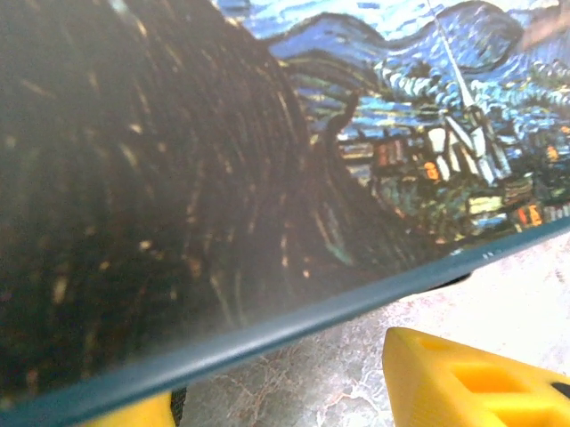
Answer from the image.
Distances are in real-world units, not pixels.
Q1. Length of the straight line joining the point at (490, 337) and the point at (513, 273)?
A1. About 0.039 meters.

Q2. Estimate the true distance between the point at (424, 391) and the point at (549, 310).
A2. About 0.156 meters.

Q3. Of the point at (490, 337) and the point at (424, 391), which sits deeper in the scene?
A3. The point at (490, 337).

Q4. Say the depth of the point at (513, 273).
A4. About 0.173 meters.

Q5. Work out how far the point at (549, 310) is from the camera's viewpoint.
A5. About 0.178 meters.

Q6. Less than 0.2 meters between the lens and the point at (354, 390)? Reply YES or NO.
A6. YES.

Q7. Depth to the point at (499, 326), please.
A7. About 0.158 meters.

